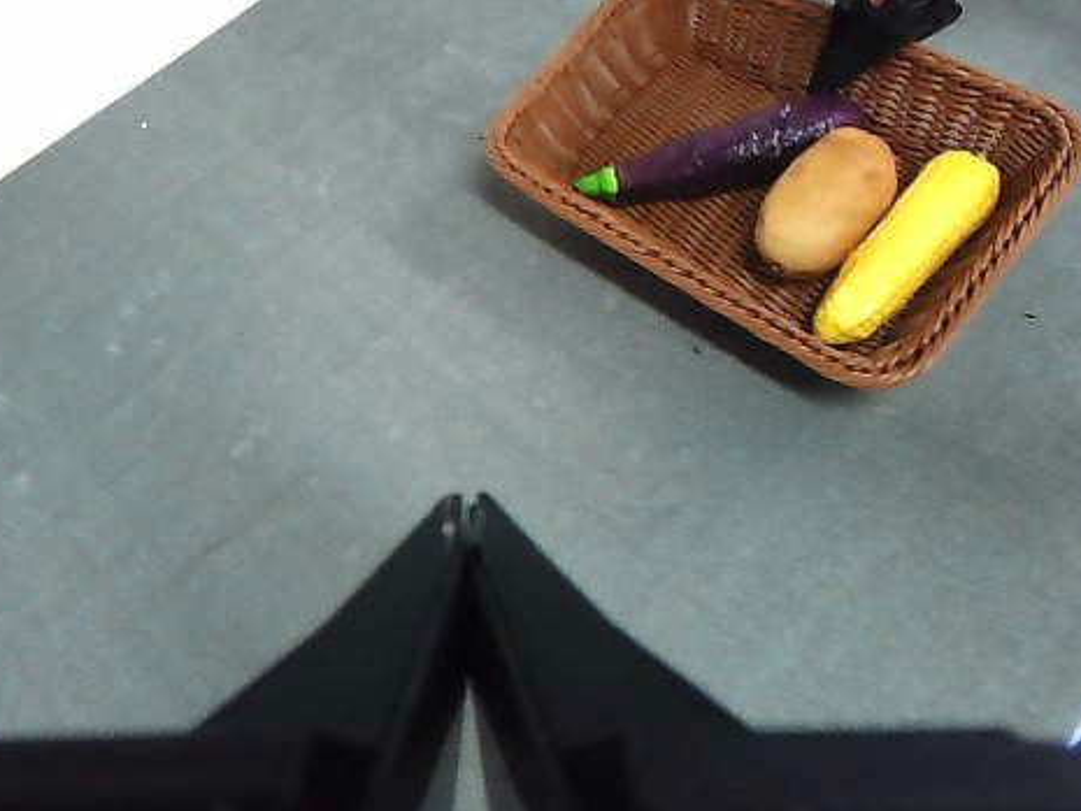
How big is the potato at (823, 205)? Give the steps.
Physical size ~ 9.6 cm
Edges: (772, 265), (881, 138)
Size in pixels = sqrt((881 - 772)**2 + (265 - 138)**2) = 167 px
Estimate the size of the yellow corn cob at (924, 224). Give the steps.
Physical size ~ 13.6 cm
Edges: (820, 336), (985, 160)
Size in pixels = sqrt((985 - 820)**2 + (336 - 160)**2) = 241 px
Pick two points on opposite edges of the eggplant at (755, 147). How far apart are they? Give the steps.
Physical size ~ 16.1 cm
Edges: (599, 199), (864, 111)
Size in pixels = sqrt((864 - 599)**2 + (199 - 111)**2) = 279 px
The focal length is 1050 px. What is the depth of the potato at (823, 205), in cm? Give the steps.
Distance = focal length * physical size / size in pixels = 1050 * 9.6 / 167 = 60.4 cm
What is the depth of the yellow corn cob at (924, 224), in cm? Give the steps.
Distance = focal length * physical size / size in pixels = 1050 * 13.6 / 241 = 59.3 cm
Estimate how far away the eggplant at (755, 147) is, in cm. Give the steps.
Distance = focal length * physical size / size in pixels = 1050 * 16.1 / 279 = 60.6 cm
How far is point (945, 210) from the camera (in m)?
0.56
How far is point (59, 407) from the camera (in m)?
0.69
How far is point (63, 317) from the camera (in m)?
0.74
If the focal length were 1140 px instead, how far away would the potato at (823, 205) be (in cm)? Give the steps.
Distance = focal length * physical size / size in pixels = 1140 * 9.6 / 167 = 65.5 cm
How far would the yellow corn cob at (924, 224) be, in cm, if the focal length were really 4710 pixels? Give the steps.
Distance = focal length * physical size / size in pixels = 4710 * 13.6 / 241 = 265.8 cm
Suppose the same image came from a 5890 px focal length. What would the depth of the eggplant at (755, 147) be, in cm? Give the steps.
Distance = focal length * physical size / size in pixels = 5890 * 16.1 / 279 = 339.9 cm
